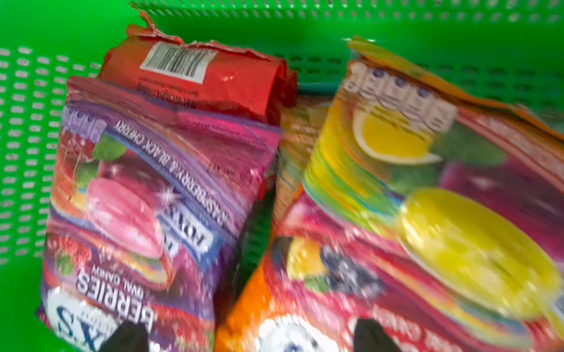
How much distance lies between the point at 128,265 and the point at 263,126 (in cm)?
9.7

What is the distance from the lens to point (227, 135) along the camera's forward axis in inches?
6.79

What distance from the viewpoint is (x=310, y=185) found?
0.15m

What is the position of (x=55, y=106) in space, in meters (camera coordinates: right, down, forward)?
(-0.157, -0.045, 0.237)

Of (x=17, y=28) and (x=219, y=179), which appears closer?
(x=219, y=179)

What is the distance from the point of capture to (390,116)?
13.6 cm

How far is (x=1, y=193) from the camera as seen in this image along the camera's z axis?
22.3 cm

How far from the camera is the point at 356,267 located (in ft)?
0.46

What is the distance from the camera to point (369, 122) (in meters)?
0.14

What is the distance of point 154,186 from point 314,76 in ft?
0.37

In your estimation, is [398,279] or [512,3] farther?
[512,3]

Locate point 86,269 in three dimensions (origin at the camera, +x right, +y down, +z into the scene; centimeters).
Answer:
(-10.7, 4.6, 19.7)

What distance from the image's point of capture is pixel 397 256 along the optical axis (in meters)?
0.14

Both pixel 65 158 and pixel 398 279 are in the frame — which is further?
pixel 65 158

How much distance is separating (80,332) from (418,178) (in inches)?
7.49

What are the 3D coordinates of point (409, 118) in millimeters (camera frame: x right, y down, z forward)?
(45, -20, 135)

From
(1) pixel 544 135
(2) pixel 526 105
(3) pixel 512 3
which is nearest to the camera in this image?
(1) pixel 544 135

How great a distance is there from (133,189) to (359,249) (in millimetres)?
106

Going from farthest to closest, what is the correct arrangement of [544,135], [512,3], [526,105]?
[526,105] > [512,3] > [544,135]

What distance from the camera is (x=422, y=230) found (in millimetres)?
131

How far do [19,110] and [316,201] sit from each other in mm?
203

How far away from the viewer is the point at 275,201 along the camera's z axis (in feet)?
0.60

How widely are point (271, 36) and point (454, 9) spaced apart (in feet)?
0.33
